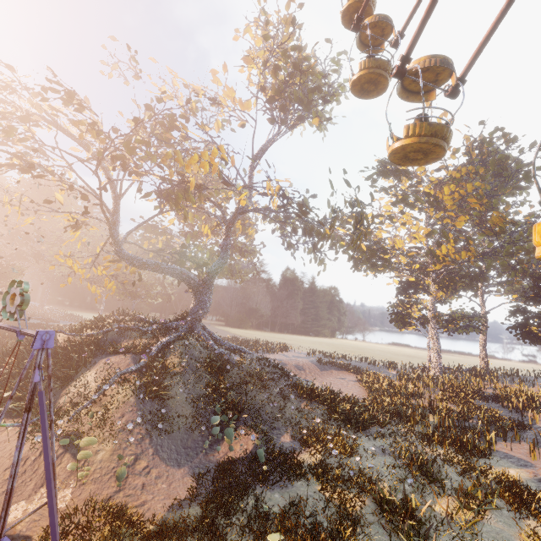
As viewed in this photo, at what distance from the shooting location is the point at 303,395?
1917 centimetres

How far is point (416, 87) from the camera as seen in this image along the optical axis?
877 cm

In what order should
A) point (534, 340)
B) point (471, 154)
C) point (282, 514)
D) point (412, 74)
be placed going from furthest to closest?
point (471, 154) > point (534, 340) > point (282, 514) > point (412, 74)

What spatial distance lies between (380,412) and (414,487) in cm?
879

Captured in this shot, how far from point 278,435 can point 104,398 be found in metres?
9.84

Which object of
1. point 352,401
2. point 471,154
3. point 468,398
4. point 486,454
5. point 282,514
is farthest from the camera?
point 471,154

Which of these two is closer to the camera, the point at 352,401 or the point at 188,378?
the point at 188,378

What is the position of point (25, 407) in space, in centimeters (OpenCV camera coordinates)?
(-562, 316, 621)

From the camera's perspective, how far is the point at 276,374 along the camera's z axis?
2038 cm

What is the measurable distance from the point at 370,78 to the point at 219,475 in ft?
59.5

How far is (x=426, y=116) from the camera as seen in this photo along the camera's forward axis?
7.49 meters

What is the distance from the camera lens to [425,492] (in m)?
11.2

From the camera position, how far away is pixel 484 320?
32.2 metres

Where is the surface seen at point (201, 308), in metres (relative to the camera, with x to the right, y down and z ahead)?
(-5.99, 3.27, 23.52)

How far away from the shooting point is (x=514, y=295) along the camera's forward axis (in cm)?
3531

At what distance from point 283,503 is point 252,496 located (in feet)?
4.30

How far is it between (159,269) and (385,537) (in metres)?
20.9

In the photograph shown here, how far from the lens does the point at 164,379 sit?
55.1 ft

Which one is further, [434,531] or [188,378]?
[188,378]

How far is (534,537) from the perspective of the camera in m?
8.53

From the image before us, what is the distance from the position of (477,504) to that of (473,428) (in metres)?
7.15

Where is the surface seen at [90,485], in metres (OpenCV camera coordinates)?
(-7.14, 8.55, 10.75)
